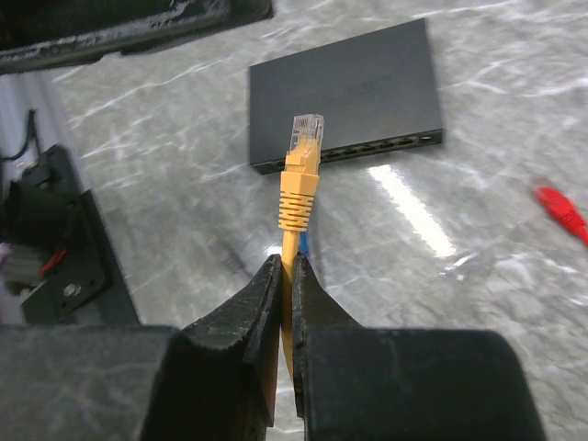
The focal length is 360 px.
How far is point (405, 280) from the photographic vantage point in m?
0.27

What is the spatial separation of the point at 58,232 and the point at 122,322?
117 millimetres

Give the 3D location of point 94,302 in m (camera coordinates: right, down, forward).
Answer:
(-0.207, 0.084, 0.359)

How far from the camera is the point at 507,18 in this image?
288 millimetres

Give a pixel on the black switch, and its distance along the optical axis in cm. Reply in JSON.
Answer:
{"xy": [344, 96], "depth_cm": 29.2}

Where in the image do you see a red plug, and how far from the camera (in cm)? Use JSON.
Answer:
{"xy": [560, 211], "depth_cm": 23.4}

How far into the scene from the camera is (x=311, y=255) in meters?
0.30

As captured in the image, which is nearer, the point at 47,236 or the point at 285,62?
the point at 285,62

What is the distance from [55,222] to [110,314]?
0.358 ft

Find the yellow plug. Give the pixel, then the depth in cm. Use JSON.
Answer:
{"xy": [303, 147], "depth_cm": 13.3}

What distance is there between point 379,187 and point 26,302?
389mm

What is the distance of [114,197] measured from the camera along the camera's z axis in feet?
1.27

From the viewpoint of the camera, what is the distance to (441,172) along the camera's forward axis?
277mm

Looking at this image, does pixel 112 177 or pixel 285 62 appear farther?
pixel 112 177

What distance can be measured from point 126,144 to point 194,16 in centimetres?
33.6

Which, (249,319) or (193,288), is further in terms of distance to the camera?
(193,288)

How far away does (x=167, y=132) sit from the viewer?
0.38 meters

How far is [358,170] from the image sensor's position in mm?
300

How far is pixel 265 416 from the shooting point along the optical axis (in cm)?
7.9

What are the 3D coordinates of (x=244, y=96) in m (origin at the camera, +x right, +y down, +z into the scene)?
(-0.056, -0.122, 0.360)
